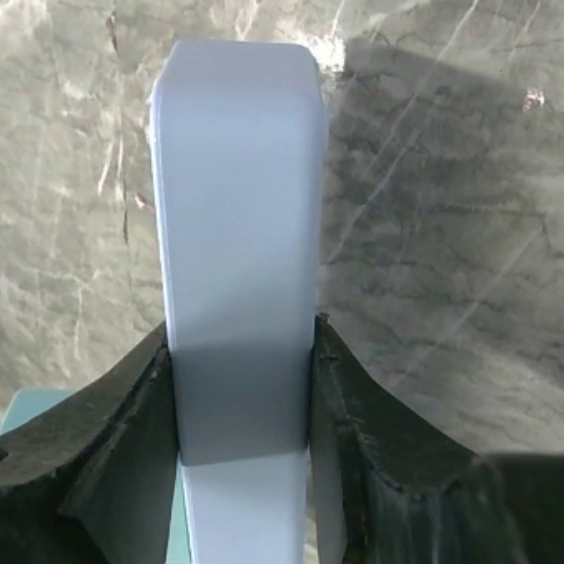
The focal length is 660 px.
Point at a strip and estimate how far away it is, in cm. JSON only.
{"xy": [237, 193], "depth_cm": 10.3}
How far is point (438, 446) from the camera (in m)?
0.08
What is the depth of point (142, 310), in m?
0.24
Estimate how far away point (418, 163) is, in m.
0.14
